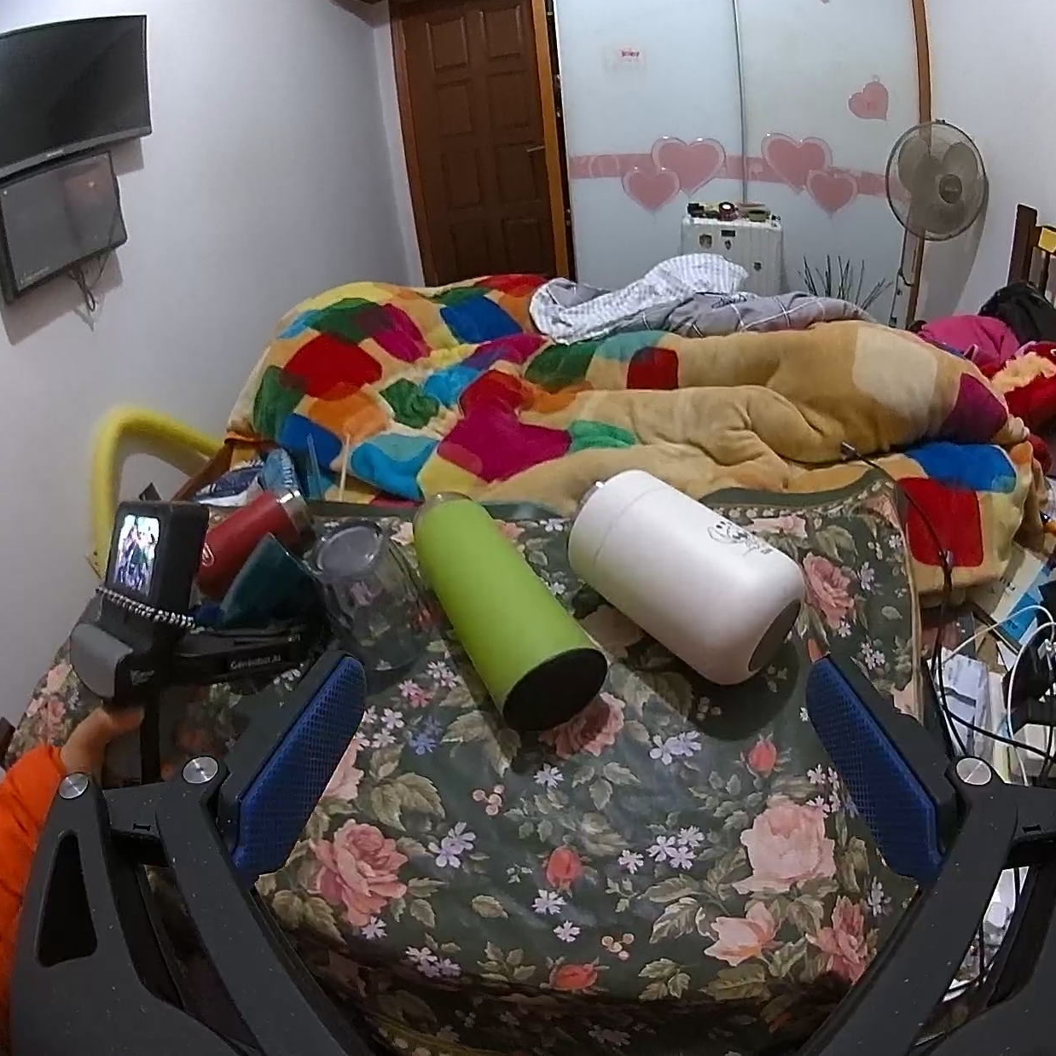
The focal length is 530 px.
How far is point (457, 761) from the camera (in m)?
0.28
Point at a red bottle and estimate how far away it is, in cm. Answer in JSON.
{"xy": [281, 514], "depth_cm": 40.5}
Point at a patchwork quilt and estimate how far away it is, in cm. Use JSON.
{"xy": [424, 391], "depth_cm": 87.0}
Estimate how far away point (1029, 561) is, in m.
0.58
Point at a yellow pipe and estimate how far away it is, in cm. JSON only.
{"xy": [135, 422], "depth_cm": 102.6}
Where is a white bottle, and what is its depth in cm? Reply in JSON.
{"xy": [708, 588], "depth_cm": 26.5}
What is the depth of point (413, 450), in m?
0.69
